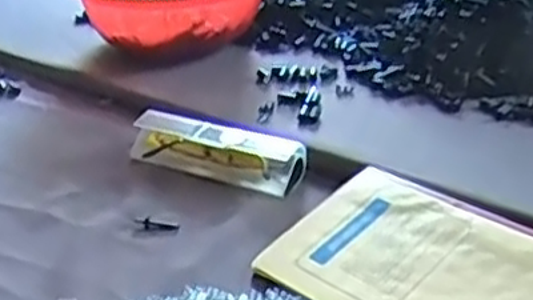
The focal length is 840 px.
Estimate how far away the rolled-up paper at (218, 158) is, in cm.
72.1
